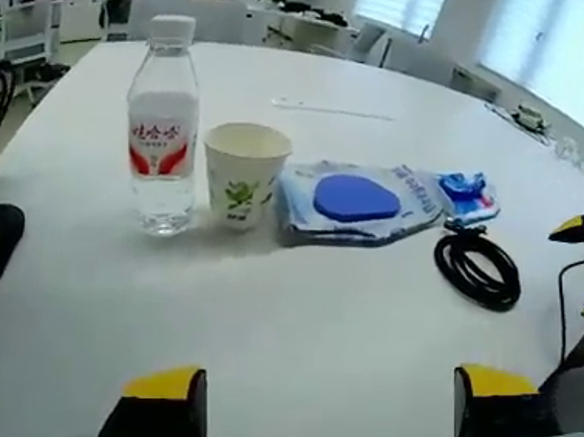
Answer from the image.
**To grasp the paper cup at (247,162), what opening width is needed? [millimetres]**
Best guess: 56 millimetres.

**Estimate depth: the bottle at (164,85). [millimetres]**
Maybe 177 millimetres.

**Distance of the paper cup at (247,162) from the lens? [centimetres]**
Approximately 23.3 centimetres.

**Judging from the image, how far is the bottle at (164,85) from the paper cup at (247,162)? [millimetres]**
85 millimetres or so.

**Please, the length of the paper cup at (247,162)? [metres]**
About 0.093 metres, I think.

